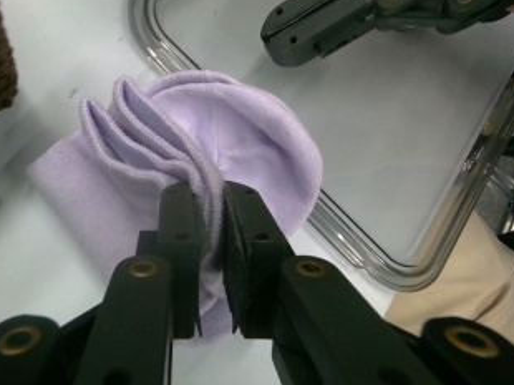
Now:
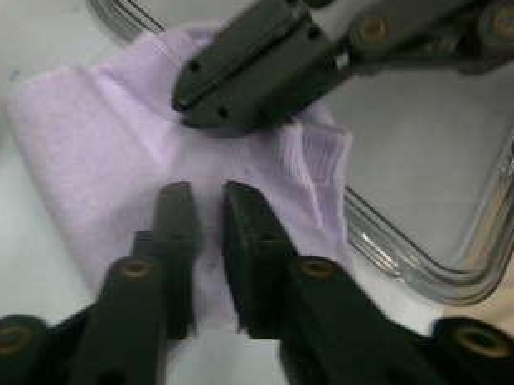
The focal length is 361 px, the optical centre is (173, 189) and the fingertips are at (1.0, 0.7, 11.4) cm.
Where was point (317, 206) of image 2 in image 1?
[301, 206]
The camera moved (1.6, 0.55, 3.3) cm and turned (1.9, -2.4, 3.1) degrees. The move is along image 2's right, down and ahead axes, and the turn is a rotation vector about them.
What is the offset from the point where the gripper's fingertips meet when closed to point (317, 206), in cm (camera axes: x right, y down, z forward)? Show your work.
In image 1: (301, 206)
Lens distortion: small
Corrected for the turn = (301, 206) rotated by (-1.9, 2.4, -3.1) degrees = (320, 211)
Shift in y = 211 − 206 = 5 px, too small to triangulate
Depth by eye ≈ 9.8 cm
Right of the camera = (x − centre x) × depth ÷ focal length = (317 − 173) × 9.8 ÷ 361 = 3.9 cm
Down from the camera = (y − centre y) × depth ÷ focal length = (206 − 189) × 9.8 ÷ 361 = 0.5 cm
From the fingertips = (right, down, depth) − fingertips = (3.9, 0.5, 9.8) − (1.0, 0.7, 11.4) = (2.9, -0.2, -1.6) cm
Between the fingers? maybe
